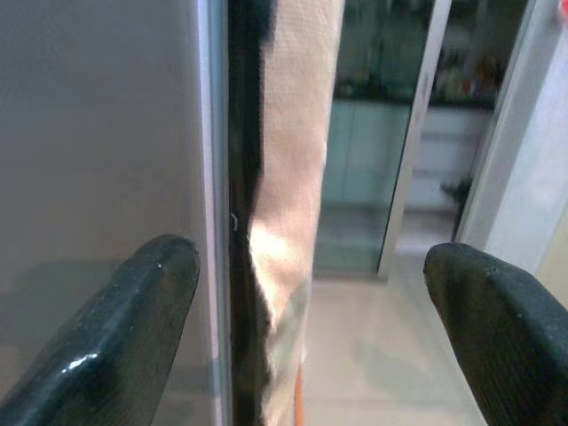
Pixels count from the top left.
### How far away does the beige cloth at pixel column 293, row 177 sit from the point where this was shot (meters)?
0.127

### How far away does the surface at column 170, row 276 sit from the point where this was shot (meters)?
0.079

### How far away does the surface at column 120, row 90 sit from the point where this was shot (meters)?
0.102

